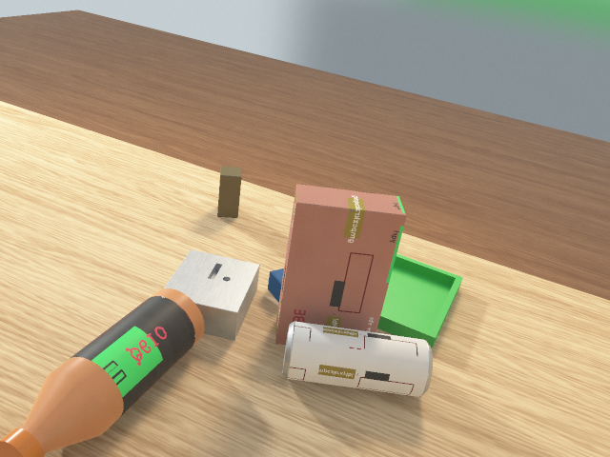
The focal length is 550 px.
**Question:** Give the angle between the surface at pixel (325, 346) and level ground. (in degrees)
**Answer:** 32

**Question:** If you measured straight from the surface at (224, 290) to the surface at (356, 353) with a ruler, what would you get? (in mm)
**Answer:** 156

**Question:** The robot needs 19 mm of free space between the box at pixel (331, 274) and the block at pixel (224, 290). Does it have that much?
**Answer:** yes

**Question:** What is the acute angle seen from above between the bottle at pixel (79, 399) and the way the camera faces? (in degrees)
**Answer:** 21

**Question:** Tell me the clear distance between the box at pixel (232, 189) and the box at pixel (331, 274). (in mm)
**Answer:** 223

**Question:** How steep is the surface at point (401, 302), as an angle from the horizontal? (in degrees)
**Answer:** 0

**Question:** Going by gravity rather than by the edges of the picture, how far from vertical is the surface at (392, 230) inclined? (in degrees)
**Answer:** 0

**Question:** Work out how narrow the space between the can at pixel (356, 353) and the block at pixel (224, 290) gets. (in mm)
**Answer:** 52

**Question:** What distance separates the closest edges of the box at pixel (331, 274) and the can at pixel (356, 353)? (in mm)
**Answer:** 9

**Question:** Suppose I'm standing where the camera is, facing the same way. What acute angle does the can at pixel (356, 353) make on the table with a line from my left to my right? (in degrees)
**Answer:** 3

